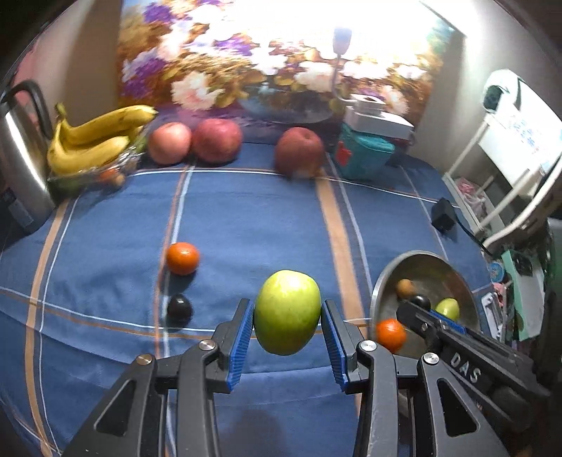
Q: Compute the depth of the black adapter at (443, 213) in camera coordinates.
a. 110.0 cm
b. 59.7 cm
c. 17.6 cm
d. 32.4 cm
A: d
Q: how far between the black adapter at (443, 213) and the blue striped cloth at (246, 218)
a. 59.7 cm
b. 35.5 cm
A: b
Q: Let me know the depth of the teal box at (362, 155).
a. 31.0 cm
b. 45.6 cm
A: a
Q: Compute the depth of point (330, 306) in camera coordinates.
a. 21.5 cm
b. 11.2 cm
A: b
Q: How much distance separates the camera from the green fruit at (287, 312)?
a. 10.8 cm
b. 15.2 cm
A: a
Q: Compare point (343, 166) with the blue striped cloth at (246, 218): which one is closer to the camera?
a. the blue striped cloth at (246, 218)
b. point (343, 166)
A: a
